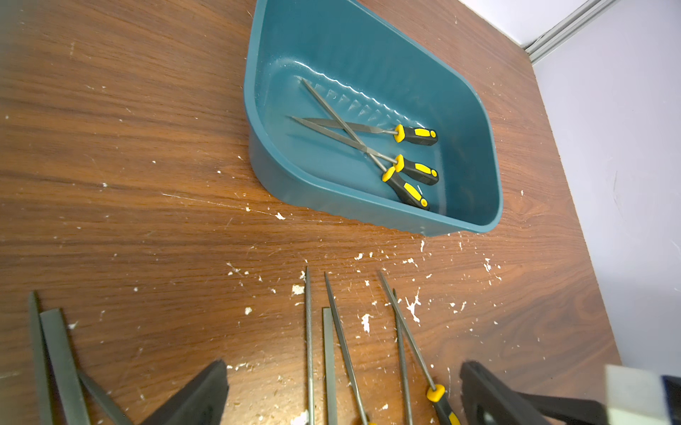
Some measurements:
Operator: I need to know which is nearer the camera, the point at (175, 23) or the point at (493, 267).
Robot: I'd say the point at (175, 23).
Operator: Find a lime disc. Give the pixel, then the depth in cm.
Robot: This photo doesn't show any lime disc.
Operator: Is it the storage box at pixel (292, 173) or the point at (278, 137) that's closer to the camera?
Robot: The storage box at pixel (292, 173).
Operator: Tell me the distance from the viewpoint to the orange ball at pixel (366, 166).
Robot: I don't see any orange ball in this image.
